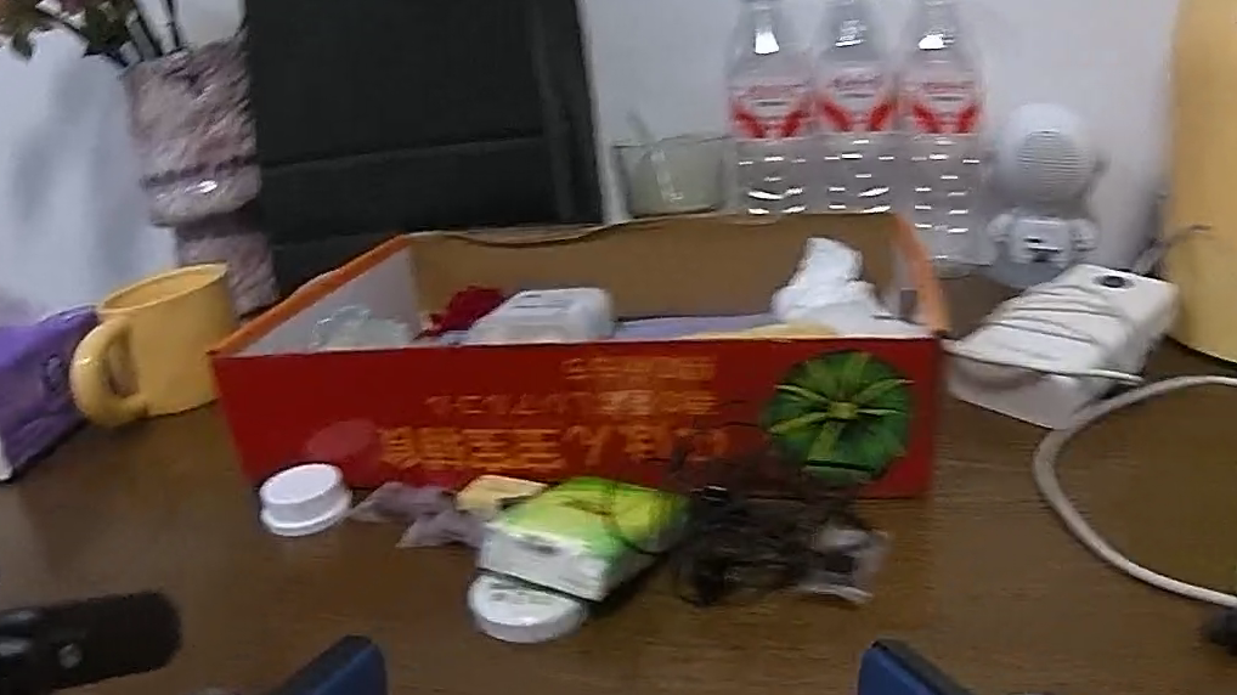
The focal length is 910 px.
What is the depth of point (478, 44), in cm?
57.8
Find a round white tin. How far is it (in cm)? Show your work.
Position in the image: (524, 611)
Endpoints: (467, 596), (574, 632)
Apparent size = √((574 - 467)² + (632 - 596)²) = 113 px
Physical size ≈ 4.0 cm
Depth = focal length · physical size / apparent size = 910 · 4.0 / 113 = 32.2 cm
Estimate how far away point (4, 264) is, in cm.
93.0
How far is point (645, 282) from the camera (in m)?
0.569
